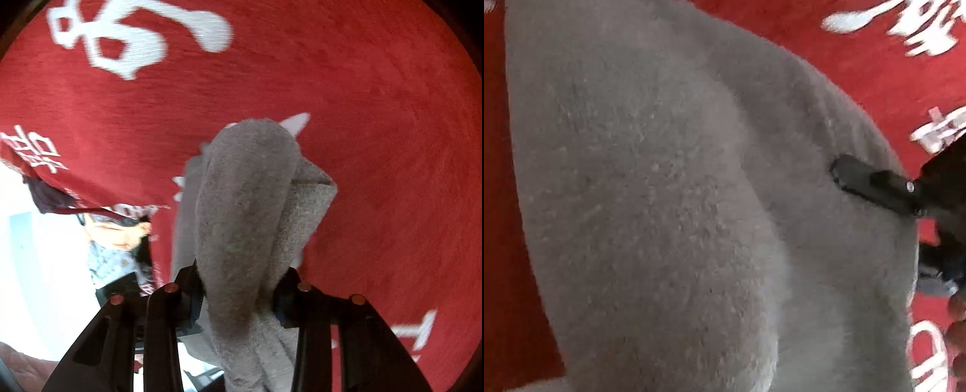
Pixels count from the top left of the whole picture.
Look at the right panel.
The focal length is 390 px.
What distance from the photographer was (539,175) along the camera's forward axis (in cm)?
10.4

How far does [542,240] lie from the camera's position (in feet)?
0.33

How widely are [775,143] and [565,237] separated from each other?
114 mm

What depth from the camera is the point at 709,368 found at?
0.09 metres

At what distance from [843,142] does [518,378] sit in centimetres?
18.6

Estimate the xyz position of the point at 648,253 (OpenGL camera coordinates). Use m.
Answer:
(-0.020, -0.015, -0.102)

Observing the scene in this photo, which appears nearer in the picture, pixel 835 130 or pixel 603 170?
pixel 603 170

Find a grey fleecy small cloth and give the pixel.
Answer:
(679,225)

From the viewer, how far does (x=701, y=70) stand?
0.17m

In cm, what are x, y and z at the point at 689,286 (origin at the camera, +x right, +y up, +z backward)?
(-0.9, -2.3, -10.0)

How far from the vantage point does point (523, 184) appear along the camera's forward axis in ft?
0.34

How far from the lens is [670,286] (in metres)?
0.10

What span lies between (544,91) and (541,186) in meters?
0.03

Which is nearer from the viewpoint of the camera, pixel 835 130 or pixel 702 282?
pixel 702 282

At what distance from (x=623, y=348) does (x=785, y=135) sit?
0.430 ft

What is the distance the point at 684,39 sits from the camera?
16.7cm

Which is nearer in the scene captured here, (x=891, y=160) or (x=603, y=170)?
(x=603, y=170)

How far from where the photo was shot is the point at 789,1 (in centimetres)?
22.0
